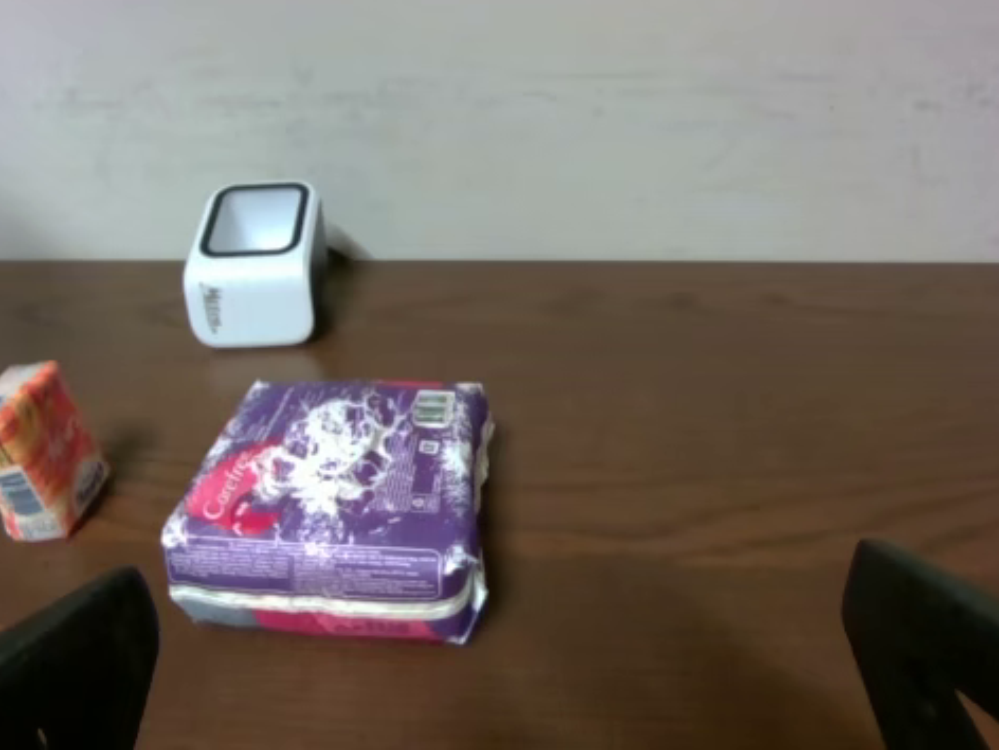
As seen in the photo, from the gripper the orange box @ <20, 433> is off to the left.
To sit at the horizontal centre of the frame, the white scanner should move right.
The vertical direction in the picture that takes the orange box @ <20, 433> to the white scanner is up.
